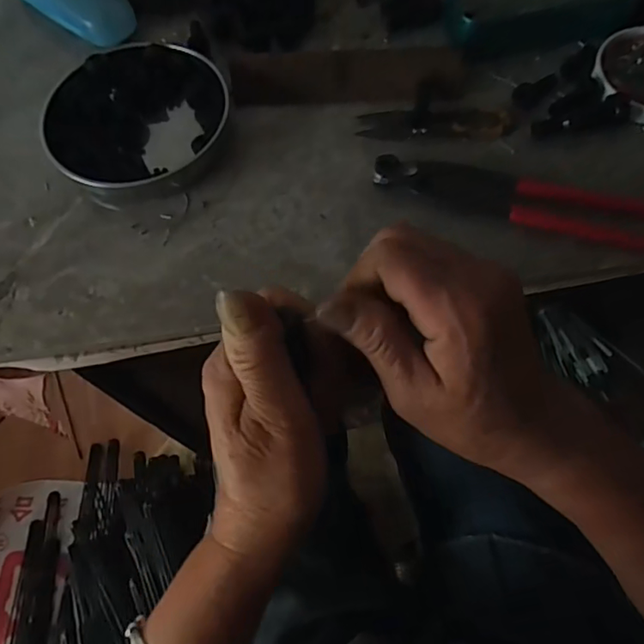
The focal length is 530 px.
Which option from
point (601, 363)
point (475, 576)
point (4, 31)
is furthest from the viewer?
point (601, 363)

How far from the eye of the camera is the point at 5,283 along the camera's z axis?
37.8cm

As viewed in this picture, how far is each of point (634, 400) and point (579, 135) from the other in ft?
2.67

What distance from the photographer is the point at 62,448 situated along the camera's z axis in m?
1.17

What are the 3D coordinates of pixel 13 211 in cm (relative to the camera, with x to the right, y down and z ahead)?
(-23.6, -8.4, 40.6)

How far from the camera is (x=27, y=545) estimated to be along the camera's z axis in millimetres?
1041

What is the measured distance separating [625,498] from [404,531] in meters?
0.27

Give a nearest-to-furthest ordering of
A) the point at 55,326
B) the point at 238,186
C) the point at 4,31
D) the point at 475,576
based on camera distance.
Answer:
the point at 55,326 → the point at 238,186 → the point at 475,576 → the point at 4,31

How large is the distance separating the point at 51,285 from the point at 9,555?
0.92 metres

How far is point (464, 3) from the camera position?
0.45 meters

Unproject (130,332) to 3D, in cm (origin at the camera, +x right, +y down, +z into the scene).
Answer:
(-12.9, 0.7, 35.7)

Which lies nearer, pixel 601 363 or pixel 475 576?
pixel 475 576

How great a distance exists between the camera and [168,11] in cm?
48.1

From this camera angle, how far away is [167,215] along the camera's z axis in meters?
0.40

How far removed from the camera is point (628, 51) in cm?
43.8

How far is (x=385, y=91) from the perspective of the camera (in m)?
0.42

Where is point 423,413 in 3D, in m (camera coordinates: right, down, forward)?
(0.042, 0.038, 0.219)

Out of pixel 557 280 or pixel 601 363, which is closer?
pixel 557 280

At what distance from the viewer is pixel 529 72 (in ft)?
1.43

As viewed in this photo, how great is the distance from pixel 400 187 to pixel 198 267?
155mm

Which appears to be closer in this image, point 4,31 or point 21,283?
point 21,283

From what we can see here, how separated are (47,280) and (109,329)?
6.5 cm

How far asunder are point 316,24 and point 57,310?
13.14 inches
